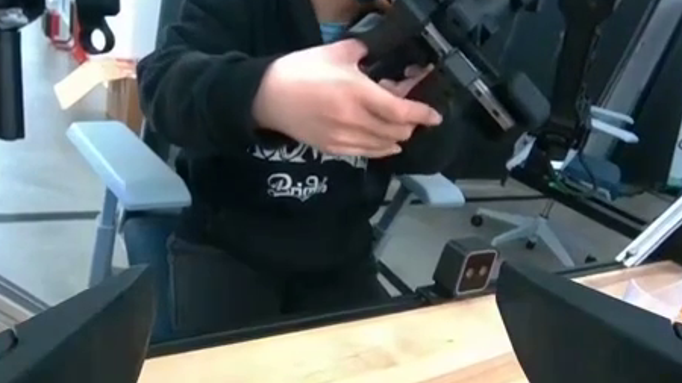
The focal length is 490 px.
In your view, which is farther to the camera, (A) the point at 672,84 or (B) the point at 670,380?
(A) the point at 672,84

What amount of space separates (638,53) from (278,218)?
404.2 cm

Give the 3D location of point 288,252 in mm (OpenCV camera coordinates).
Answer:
(-69, 78, 632)

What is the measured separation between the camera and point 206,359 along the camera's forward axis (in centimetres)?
35.2

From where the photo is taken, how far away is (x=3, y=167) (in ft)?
7.335

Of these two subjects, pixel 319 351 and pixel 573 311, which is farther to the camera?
pixel 319 351

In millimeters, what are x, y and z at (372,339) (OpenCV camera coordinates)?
(25, 125, 413)

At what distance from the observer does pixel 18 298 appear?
227mm

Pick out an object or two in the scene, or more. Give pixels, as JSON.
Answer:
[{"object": "dark hoodie", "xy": [264, 135]}]

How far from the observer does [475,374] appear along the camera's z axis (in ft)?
1.317

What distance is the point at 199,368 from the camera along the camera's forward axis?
0.342 metres

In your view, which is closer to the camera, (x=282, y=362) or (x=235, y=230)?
(x=282, y=362)

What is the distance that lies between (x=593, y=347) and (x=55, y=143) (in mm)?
3030

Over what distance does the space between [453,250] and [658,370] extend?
39.4cm

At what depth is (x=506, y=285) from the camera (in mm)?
108

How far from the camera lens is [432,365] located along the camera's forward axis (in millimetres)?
398

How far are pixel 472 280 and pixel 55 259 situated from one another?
5.752 ft

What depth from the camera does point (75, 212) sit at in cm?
203.9
